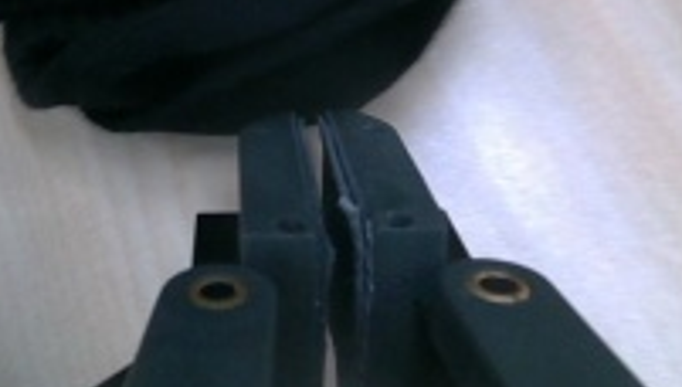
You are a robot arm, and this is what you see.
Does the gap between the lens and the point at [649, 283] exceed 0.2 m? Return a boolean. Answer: false
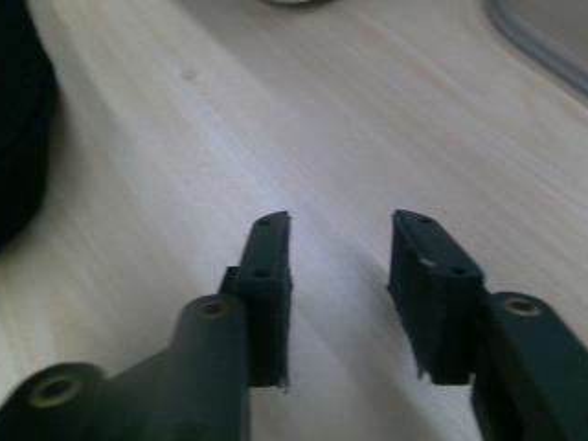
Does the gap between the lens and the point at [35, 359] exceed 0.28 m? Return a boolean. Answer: false
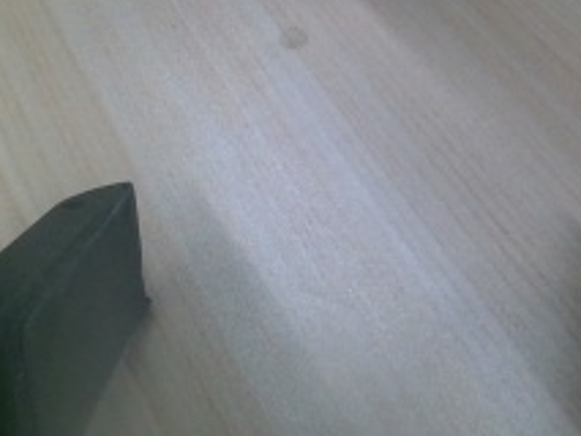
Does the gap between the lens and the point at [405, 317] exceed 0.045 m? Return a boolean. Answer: true
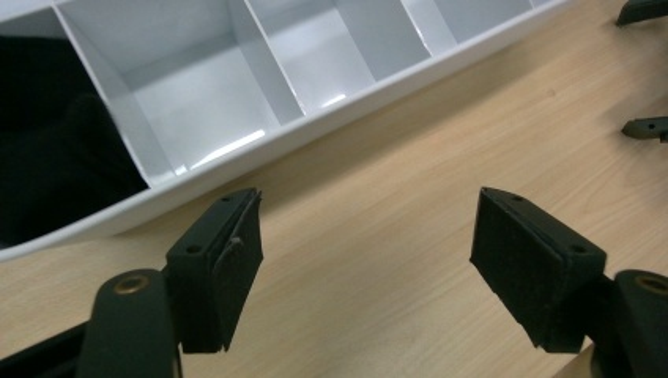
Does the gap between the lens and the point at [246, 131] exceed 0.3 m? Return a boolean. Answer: false
